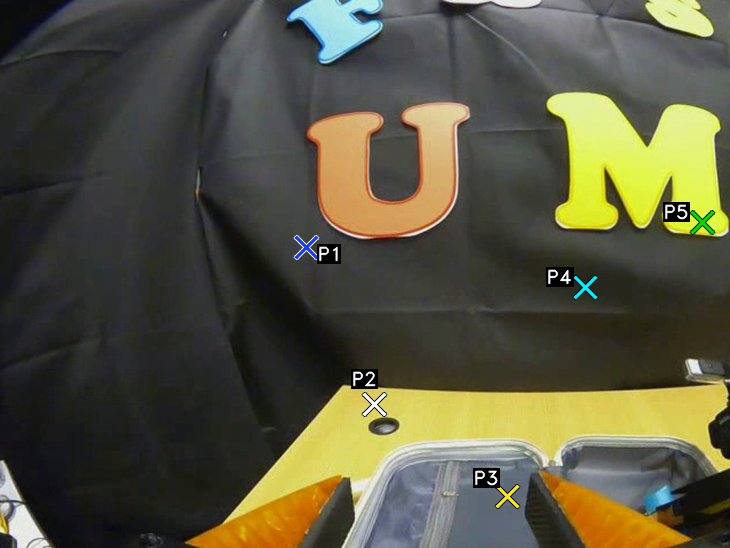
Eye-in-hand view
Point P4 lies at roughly 521 mm from the camera.
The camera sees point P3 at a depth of 288 mm.
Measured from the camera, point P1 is 695 mm away.
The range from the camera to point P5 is 418 mm.
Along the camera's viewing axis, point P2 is 614 mm out.
